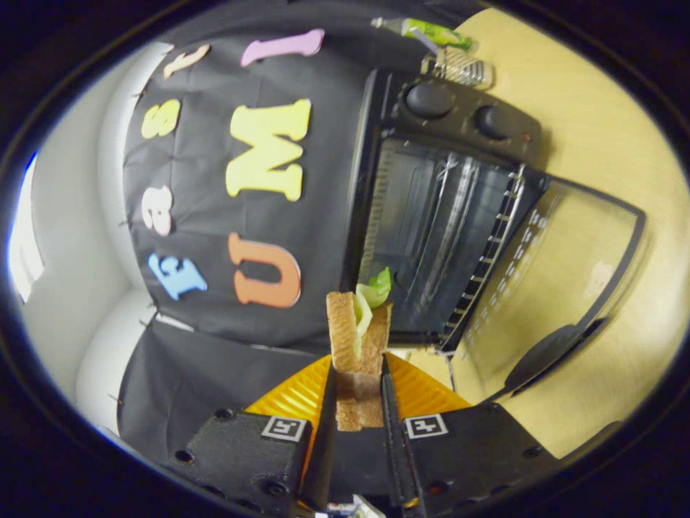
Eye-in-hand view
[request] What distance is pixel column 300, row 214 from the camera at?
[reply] about 69.0 cm
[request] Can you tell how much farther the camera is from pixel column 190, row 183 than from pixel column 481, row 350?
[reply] about 49.2 cm
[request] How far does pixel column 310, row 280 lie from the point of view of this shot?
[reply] about 79.0 cm
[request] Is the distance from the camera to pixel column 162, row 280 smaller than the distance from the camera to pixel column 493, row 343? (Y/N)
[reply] N
